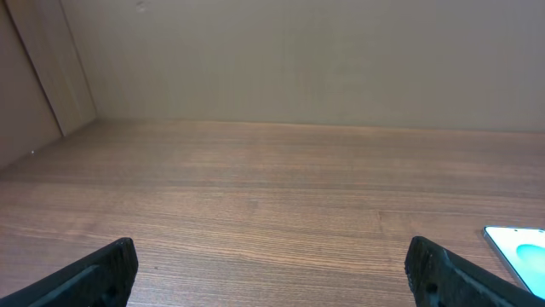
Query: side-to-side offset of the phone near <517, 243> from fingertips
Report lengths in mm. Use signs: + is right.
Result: 277
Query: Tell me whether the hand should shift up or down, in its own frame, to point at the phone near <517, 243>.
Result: down
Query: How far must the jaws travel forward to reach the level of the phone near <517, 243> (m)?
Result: 0.164
